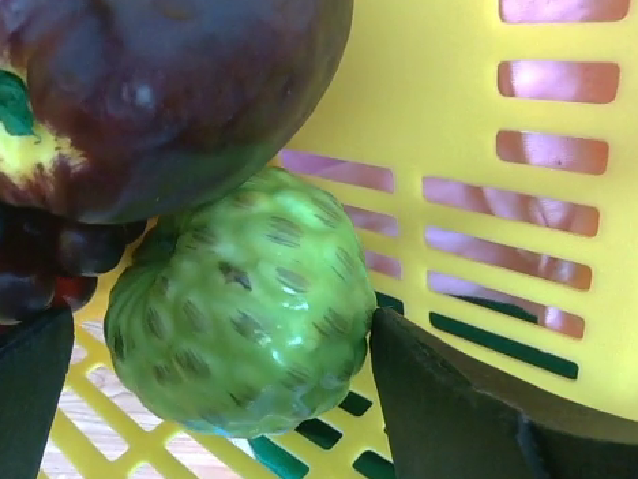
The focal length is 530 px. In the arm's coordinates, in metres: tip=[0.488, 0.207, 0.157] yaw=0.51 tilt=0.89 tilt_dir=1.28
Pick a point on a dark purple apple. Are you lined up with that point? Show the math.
Dark purple apple: at (150, 49)
Going straight down, the gripper lands at: (218, 321)
Gap right in the picture ≈ -0.043 m
Gap up in the picture ≈ 0.066 m
Picture right, in the arm's axes = (cos(yaw), sin(yaw)) = (cos(0.51), sin(0.51)) = (0.873, 0.488)
Picture up, in the arm's axes = (-sin(yaw), cos(yaw)) = (-0.488, 0.873)
Move = gap right × picture right + gap up × picture up = -0.043 × (0.873, 0.488) + 0.066 × (-0.488, 0.873) = (-0.070, 0.037) m
New position = tip + move = (0.488, 0.207) + (-0.070, 0.037) = (0.418, 0.244) m
Length of the move = √((-0.070)² + 0.037²) = 0.079 m
Lined up (within 0.02 m)? 0.079 ≥ 0.02, so no
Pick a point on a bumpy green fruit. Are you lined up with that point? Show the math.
Bumpy green fruit: at (243, 303)
Going straight down, the gripper lands at: (218, 321)
Gap right in the picture ≈ -0.014 m (measured in the arm's xy plane; from this camera angle, the point appears right of the landing spot)
Gap up in the picture ≈ 0.017 m
Picture right, in the arm's axes = (cos(yaw), sin(yaw)) = (cos(0.51), sin(0.51)) = (0.873, 0.488)
Picture up, in the arm's axes = (-sin(yaw), cos(yaw)) = (-0.488, 0.873)
Move = gap right × picture right + gap up × picture up = -0.014 × (0.873, 0.488) + 0.017 × (-0.488, 0.873) = (-0.021, 0.008) m
New position = tip + move = (0.488, 0.207) + (-0.021, 0.008) = (0.467, 0.215) m
Length of the move = √((-0.021)² + 0.008²) = 0.022 m
Lined up (within 0.02 m)? 0.022 ≥ 0.02, so no
